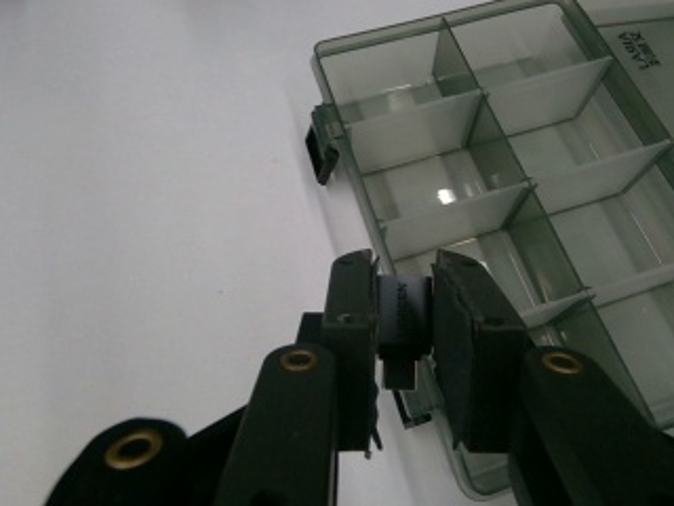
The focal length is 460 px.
Tell me how far into the scene pixel column 142, row 477 sits, measured from the camera.
Options: 54 mm | 237 mm | 88 mm | 144 mm
54 mm
Which has the larger depth value, pixel column 182, row 178 or pixel column 228, row 405?
Options: pixel column 182, row 178 | pixel column 228, row 405
pixel column 182, row 178
Pixel column 441, row 180 from pixel column 228, row 405, distance?
Options: 144 mm | 74 mm
144 mm
Find the distance between pixel column 87, row 220 and pixel column 409, row 152.
Options: 42 mm | 163 mm | 320 mm | 83 mm
163 mm
